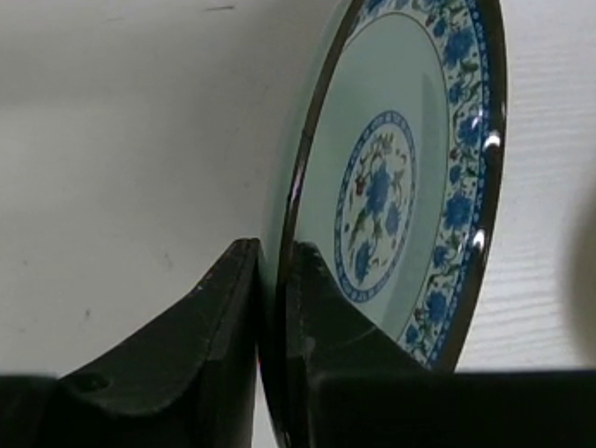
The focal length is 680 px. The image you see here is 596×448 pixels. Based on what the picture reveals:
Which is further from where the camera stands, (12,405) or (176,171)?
(176,171)

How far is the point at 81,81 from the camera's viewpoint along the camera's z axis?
0.706 ft

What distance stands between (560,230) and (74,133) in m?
0.178

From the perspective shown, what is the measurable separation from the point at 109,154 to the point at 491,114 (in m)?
0.125

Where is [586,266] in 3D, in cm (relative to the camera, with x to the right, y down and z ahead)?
(11.1, 1.6, 25.9)

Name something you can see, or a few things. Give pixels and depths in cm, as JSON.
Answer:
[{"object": "teal-blue plate", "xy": [405, 162], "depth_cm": 18.6}]

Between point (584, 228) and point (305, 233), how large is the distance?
15.0cm

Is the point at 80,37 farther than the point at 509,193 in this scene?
No

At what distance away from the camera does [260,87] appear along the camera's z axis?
0.223 m

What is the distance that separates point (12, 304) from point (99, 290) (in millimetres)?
30

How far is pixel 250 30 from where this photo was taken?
21.7 cm

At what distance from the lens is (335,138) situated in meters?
0.153

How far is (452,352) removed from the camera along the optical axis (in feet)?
0.725

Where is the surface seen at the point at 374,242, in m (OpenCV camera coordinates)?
(0.020, 0.005, 0.179)

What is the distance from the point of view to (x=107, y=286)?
0.238 meters

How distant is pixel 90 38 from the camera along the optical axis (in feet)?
0.694

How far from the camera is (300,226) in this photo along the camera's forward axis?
0.146 metres

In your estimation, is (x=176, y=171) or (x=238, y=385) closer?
(x=238, y=385)
